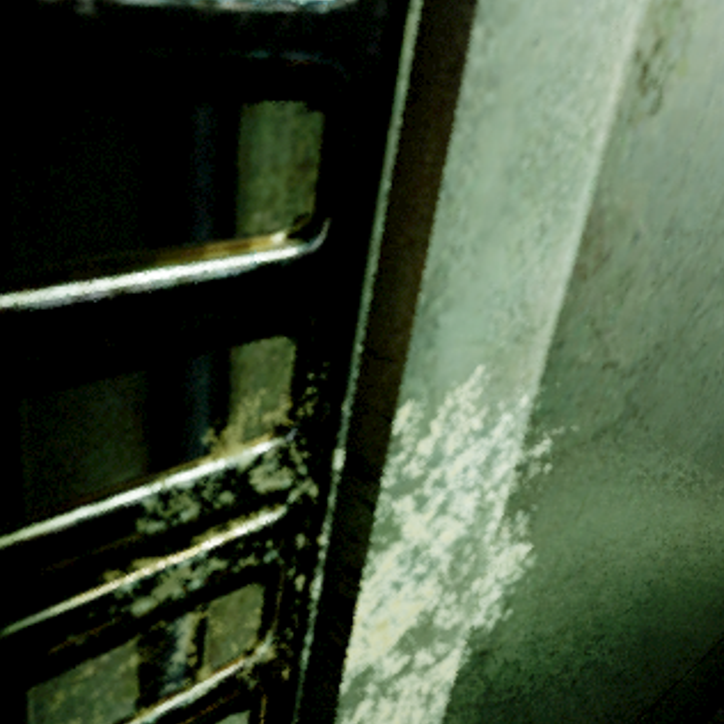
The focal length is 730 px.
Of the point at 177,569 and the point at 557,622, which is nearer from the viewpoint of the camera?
the point at 177,569

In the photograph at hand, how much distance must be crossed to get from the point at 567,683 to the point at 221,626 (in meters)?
0.74

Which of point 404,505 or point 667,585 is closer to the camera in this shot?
point 404,505

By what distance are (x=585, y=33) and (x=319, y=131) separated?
17cm

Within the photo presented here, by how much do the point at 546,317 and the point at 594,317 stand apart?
134mm

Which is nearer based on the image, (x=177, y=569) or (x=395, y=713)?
(x=177, y=569)

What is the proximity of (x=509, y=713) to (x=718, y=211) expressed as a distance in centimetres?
64

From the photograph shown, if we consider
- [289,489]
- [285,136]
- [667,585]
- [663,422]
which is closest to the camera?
[285,136]

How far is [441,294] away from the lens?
428 mm

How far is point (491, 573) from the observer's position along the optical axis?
0.74 meters

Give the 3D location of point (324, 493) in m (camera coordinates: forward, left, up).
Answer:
(0.50, 0.03, -0.09)

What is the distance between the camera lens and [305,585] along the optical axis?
0.53m

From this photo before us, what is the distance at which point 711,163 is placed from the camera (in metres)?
0.65

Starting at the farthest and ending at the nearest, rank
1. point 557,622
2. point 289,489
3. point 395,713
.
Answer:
point 557,622, point 395,713, point 289,489

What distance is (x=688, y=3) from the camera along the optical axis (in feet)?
1.69

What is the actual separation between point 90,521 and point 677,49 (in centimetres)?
50

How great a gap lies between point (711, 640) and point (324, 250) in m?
1.56

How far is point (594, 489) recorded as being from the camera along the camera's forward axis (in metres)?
0.82

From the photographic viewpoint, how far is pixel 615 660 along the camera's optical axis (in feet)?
3.92

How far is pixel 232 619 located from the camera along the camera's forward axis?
1.62ft

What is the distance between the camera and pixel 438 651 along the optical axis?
66 cm

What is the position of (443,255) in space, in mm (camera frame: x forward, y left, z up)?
(413, -44, 61)

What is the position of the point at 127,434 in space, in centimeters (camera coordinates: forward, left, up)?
(36, 12, -4)
